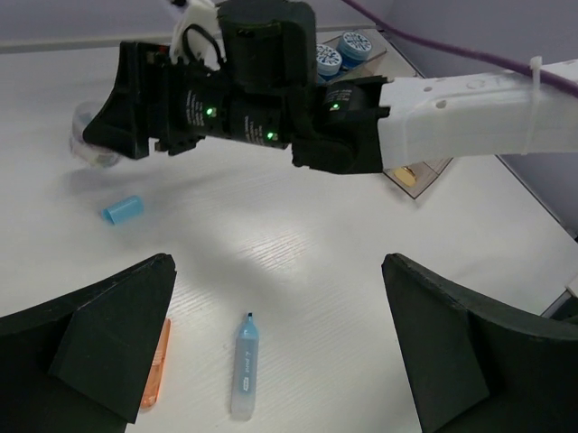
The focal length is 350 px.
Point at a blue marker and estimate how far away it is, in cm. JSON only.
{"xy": [247, 338], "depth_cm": 37.6}
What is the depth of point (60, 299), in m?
0.094
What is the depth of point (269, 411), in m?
0.356
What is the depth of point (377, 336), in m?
0.436
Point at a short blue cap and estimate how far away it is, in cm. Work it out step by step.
Location: (123, 211)
Edge pixels: (105, 219), (142, 202)
Size in pixels = sqrt((142 - 105)**2 + (219 - 202)**2) = 41 px
Actual size ~ 4.4 cm
Distance = focal length * actual size / size in pixels = 350 * 4.4 / 41 = 37.6 cm
